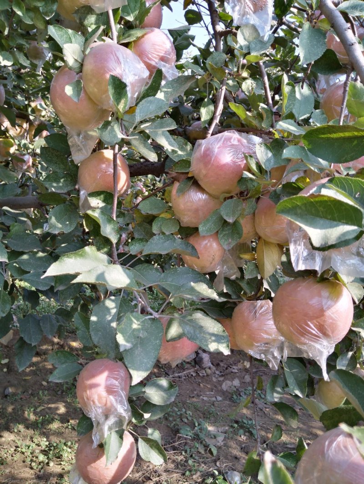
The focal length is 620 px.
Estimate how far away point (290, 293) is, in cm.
61.2
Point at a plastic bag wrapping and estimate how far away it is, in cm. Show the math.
Location: (312, 318)
Edges: (311, 278), (325, 379)
Span in pixels = sqrt((325 - 311)^2 + (379 - 278)^2) = 102 px
Real span ≈ 10.0 cm
Depth = focal length * real span / span in pixels = 620 * 10.0 / 102 = 60.8 cm
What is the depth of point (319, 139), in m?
0.545
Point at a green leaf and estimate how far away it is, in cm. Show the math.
Location: (144, 351)
Edges: (131, 383), (158, 319)
Span in pixels = sqrt((158 - 131)^2 + (383 - 319)^2) = 69 px
Real span ≈ 6.6 cm
Depth = focal length * real span / span in pixels = 620 * 6.6 / 69 = 59.3 cm
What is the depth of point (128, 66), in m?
0.656
